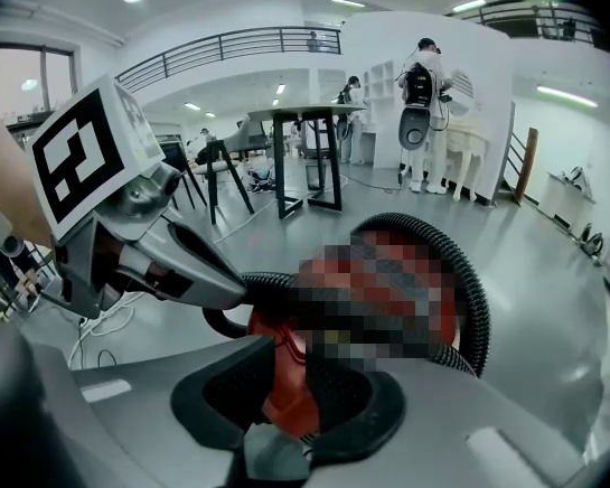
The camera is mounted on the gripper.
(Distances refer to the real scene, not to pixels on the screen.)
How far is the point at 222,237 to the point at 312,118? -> 1.08 metres
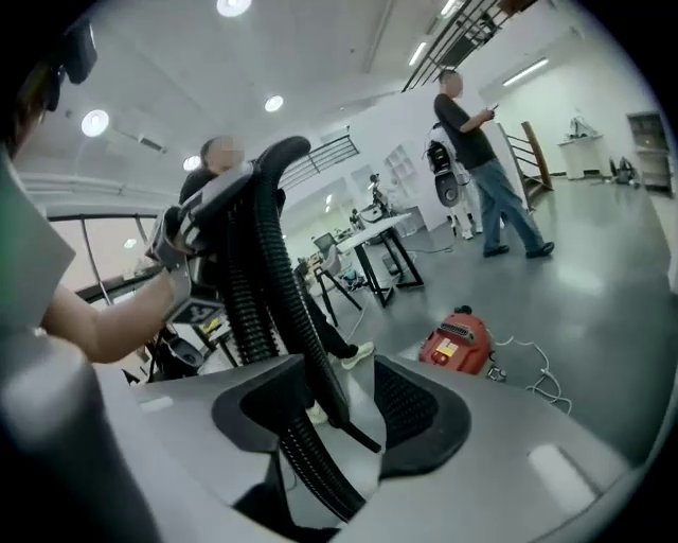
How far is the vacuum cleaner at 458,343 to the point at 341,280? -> 2.46 metres
